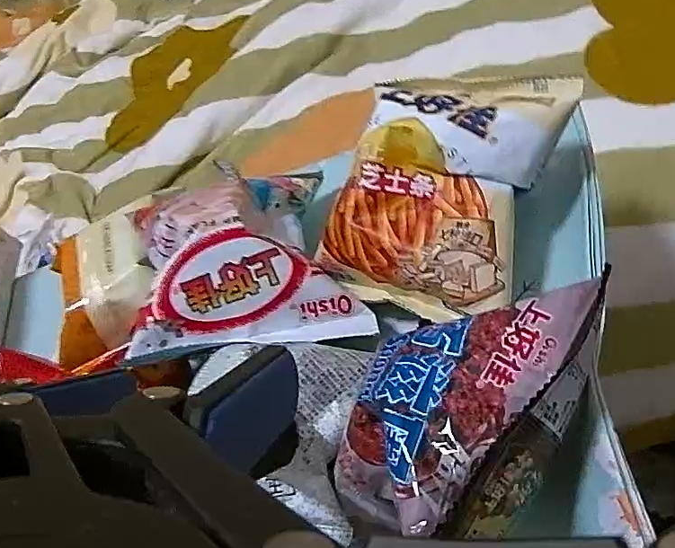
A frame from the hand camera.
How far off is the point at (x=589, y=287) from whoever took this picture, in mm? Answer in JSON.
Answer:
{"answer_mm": 202}
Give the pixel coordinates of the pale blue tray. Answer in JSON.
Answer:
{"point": [594, 217]}
